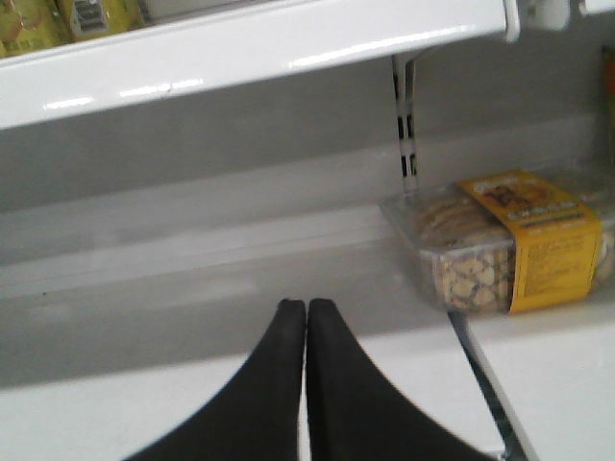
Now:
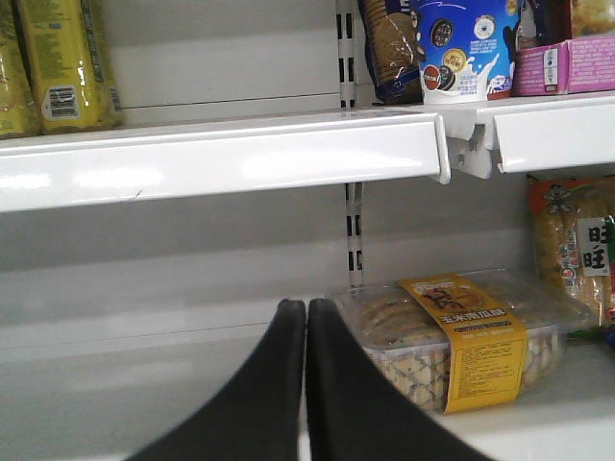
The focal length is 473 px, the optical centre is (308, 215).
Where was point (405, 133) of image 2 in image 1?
out of view
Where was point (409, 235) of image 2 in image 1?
[467, 134]
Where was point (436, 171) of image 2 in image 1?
[502, 26]
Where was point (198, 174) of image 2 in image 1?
[232, 61]
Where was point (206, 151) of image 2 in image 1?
[237, 34]
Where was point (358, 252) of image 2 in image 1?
[412, 156]
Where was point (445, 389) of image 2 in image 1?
[510, 289]
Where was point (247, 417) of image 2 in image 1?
on the gripper
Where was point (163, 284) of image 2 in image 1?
[216, 202]
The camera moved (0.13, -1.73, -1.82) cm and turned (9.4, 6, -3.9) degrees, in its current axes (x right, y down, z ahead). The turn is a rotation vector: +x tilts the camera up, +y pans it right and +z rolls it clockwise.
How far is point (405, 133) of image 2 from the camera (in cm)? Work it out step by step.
Match in image 1: out of view, so can't triangulate
Depth: about 24.4 cm
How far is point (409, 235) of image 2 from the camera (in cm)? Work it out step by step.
Match in image 1: (467, 134)
Lens distortion: small
Corrected for the turn = (467, 134) rotated by (-9.4, -6, 3.9) degrees = (414, 222)
Shift in y = 222 - 235 = -13 px
Pixels from centre = 222 - 215 = 7 px
Depth = (focal length * move down - pixels from centre * move ahead) / shift = (473 * (-1.73) - 7 * (-1.82)) / (-13) = (-818.29 - (-12.74)) / (-13) = -805.55 / (-13) = 62.0 cm
